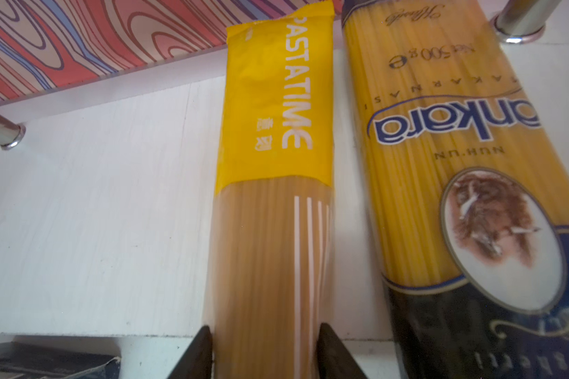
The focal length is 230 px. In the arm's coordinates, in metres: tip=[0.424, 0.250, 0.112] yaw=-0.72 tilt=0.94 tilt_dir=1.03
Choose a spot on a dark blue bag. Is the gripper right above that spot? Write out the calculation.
Dark blue bag: at (445, 141)
Spot straight below the gripper: (265, 337)
Error right in the image ≈ 0.090 m
Error up in the image ≈ 0.081 m
Image right, in the arm's axes = (cos(yaw), sin(yaw)) = (cos(-0.72), sin(-0.72)) = (0.752, -0.659)
Image up, in the arm's axes = (-sin(yaw), cos(yaw)) = (0.659, 0.752)
Move = error right * image right + error up * image up = 0.090 * (0.752, -0.659) + 0.081 * (0.659, 0.752) = (0.121, 0.002) m
New position = tip + move = (0.424, 0.250) + (0.121, 0.002) = (0.545, 0.252) m
Distance to move = sqrt(0.121^2 + 0.002^2) = 0.121 m
Lined up (within 0.02 m)? 0.121 >= 0.02, so no
